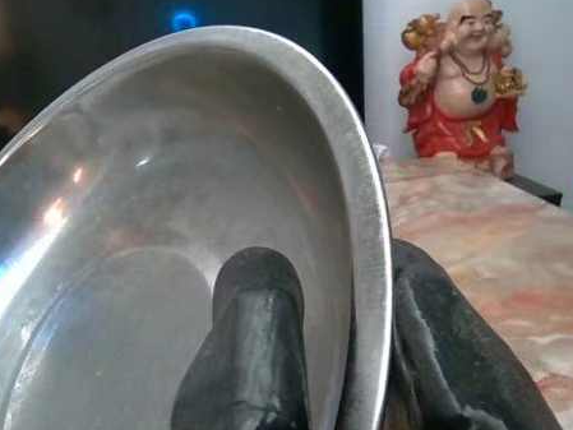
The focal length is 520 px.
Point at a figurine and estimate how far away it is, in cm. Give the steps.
Position in the image: (479, 93)
Opposite edges: (400, 82), (525, 90)
Apparent size = √((525 - 400)² + (90 - 82)²) = 125 px
Actual size ≈ 31.4 cm
Distance = focal length × actual size / apparent size = 520 × 31.4 / 125 = 130.6 cm
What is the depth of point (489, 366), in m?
0.063
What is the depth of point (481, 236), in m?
0.620
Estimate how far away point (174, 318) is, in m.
0.152
